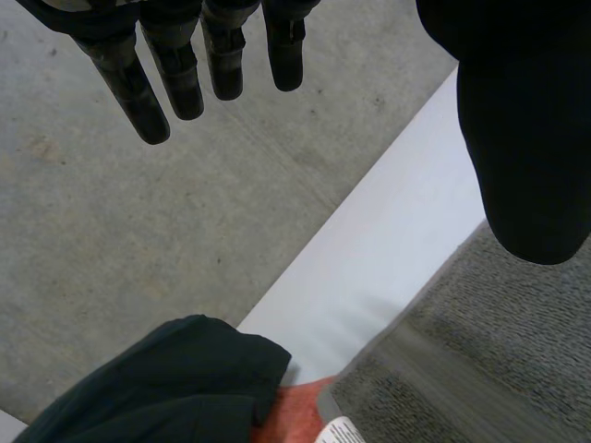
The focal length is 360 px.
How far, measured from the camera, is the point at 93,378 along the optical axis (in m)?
0.263

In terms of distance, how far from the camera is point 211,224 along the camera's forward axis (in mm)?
607

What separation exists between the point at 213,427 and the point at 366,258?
26.1cm

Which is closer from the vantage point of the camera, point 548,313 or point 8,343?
point 548,313

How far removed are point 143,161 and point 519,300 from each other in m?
0.532

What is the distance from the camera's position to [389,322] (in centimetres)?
32.5

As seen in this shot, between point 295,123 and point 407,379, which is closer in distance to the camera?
point 407,379

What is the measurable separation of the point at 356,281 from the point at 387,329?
4.28 inches

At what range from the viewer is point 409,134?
662 mm

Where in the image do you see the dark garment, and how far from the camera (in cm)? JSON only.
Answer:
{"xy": [167, 382], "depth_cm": 28.2}

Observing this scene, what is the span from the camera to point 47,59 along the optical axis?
52.4 cm

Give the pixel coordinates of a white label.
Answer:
[343,430]

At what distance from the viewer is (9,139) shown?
1.687ft

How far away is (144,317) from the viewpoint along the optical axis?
582 mm

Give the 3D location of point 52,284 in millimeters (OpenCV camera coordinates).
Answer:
(-367, 90, 540)

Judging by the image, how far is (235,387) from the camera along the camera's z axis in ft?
0.992

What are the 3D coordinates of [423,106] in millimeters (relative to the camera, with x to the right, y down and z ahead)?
(254, -236, 722)

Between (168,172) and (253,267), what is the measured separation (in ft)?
0.695

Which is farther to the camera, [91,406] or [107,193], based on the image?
[107,193]
